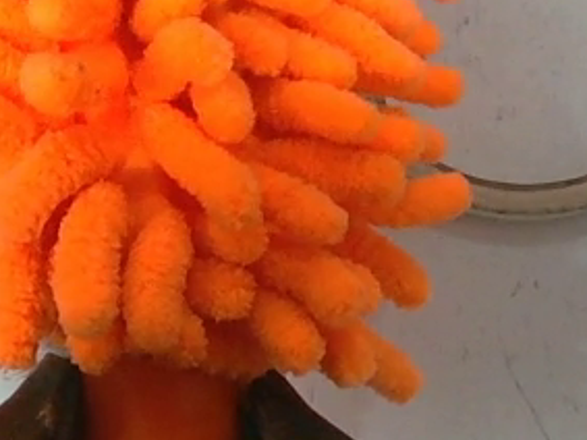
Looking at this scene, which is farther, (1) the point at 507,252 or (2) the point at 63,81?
(1) the point at 507,252

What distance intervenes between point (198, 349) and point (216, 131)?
0.028 meters

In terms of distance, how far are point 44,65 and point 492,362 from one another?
0.150m

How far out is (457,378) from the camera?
8.45 inches

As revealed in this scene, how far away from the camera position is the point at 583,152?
0.220 meters

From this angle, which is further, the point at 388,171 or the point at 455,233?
the point at 455,233

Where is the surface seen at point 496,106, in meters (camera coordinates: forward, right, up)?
(0.223, 0.052, 0.029)

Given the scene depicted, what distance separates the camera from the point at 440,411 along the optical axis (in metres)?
0.214

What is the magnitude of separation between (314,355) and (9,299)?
4.1 centimetres

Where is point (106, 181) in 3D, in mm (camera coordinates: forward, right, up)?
(105, -24, 5)

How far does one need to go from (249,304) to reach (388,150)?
31mm

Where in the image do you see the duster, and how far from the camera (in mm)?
(158,67), 106 mm

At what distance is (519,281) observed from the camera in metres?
0.217

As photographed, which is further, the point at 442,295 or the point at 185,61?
the point at 442,295

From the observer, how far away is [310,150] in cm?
11.6

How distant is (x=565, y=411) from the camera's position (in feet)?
0.693

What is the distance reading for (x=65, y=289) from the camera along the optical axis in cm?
9.7

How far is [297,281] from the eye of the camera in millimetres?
111
